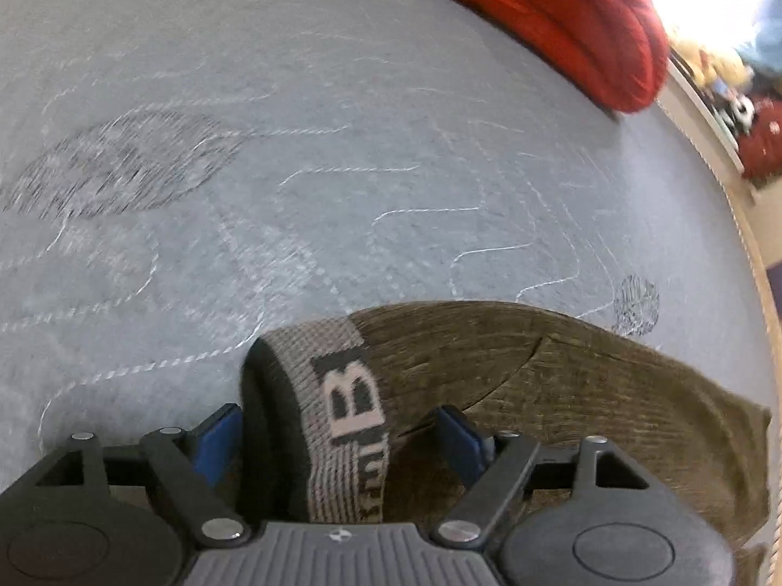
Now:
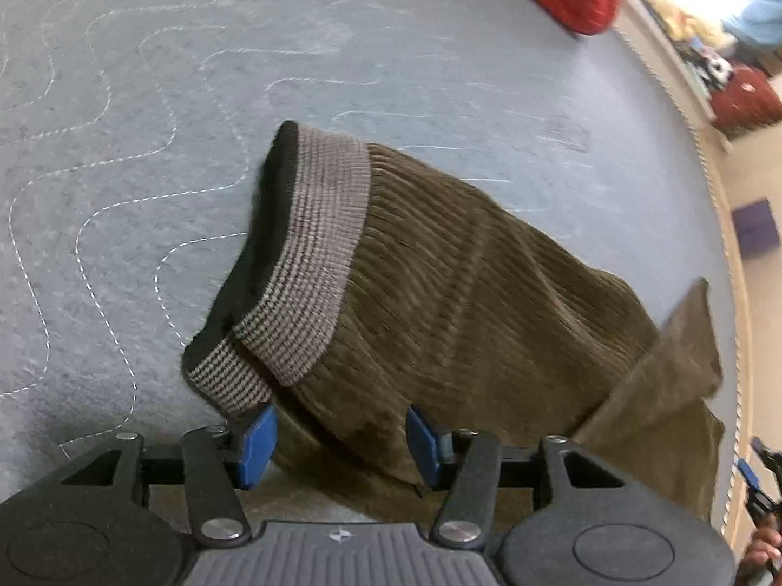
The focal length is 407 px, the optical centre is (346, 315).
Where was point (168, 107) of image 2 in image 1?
hidden
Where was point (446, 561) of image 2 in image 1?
on the gripper
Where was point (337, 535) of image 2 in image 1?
on the gripper
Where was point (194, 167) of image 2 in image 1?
out of view
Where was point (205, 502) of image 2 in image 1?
on the gripper
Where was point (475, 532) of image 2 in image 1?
on the gripper
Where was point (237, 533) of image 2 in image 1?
on the gripper
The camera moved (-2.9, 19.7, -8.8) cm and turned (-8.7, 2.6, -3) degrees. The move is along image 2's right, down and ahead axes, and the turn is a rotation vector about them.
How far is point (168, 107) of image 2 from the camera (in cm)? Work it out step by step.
Match in image 1: hidden, so can't triangulate
Estimated depth ≈ 22.7 cm
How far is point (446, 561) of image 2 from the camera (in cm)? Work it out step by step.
Match in image 1: it moves with the camera, so can't triangulate
Estimated depth ≈ 5.2 cm
